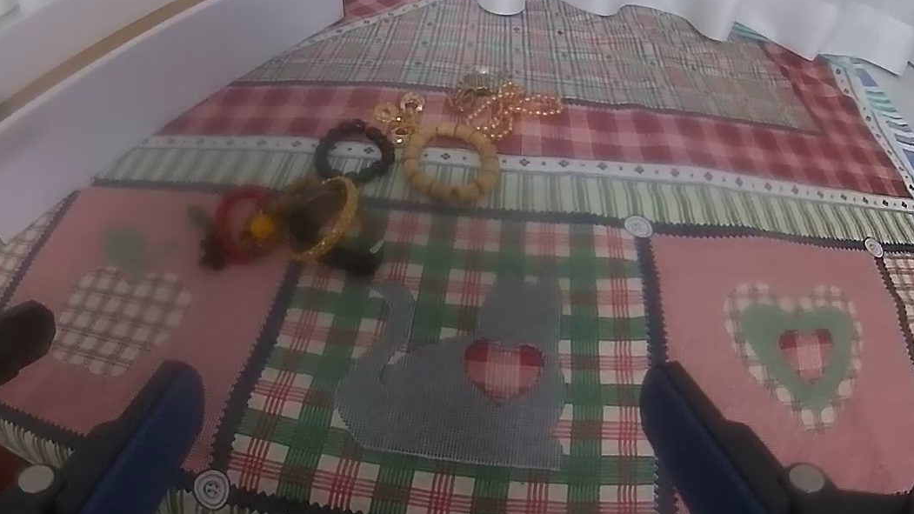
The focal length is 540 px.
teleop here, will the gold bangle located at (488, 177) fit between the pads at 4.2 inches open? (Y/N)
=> Y
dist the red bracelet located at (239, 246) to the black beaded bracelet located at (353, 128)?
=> 6.1 inches
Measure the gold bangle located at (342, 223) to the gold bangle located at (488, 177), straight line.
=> 5.1 inches
